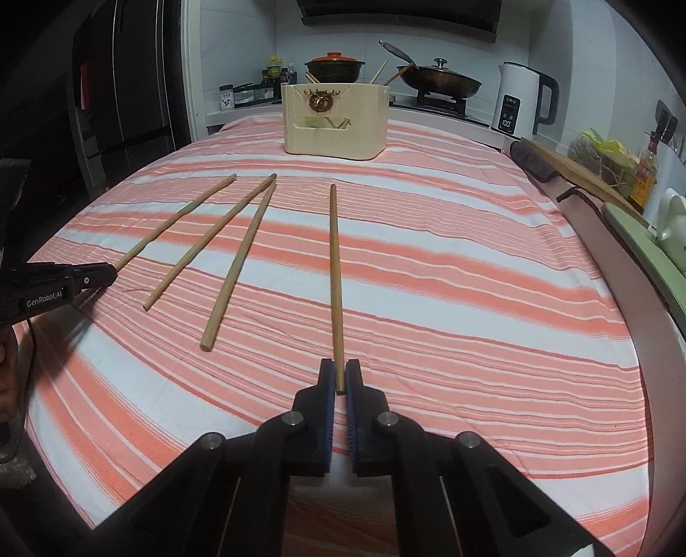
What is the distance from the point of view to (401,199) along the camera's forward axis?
266 millimetres

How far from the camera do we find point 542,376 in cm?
11.8

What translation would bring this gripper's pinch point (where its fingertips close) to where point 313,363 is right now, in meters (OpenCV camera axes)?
(-0.014, -0.002, 0.002)

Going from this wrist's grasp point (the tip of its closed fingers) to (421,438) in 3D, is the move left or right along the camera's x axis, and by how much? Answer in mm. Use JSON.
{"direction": "right", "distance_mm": 23}

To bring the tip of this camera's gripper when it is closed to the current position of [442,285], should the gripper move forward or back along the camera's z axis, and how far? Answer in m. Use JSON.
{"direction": "forward", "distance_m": 0.044}

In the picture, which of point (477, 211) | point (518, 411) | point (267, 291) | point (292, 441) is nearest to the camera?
point (292, 441)

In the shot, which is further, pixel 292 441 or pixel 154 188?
pixel 154 188

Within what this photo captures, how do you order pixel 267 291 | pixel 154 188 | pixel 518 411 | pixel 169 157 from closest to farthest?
pixel 518 411 → pixel 267 291 → pixel 154 188 → pixel 169 157

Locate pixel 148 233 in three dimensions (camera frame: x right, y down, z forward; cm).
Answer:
(-20.7, -6.9, 22.8)

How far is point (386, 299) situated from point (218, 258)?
5.22 inches

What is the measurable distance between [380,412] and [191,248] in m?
0.201

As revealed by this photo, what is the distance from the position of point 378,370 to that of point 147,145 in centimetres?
134.5

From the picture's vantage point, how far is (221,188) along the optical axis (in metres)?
0.300

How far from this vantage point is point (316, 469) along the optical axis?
0.063m

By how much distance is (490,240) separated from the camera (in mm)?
217

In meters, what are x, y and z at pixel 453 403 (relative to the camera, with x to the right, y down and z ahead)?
(0.057, 0.053, 0.113)

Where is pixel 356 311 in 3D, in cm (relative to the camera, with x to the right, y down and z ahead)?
(1.1, 0.9, 15.7)

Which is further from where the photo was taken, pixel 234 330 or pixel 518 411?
pixel 234 330

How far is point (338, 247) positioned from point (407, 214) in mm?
88

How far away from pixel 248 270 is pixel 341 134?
0.947 ft

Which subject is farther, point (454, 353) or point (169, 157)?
point (169, 157)

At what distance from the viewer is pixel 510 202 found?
282mm

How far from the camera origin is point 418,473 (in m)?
0.053

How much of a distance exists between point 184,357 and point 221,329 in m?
0.028

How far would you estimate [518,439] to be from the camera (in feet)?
0.309

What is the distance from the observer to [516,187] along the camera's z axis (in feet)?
1.045

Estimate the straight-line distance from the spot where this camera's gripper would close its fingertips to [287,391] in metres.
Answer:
0.029
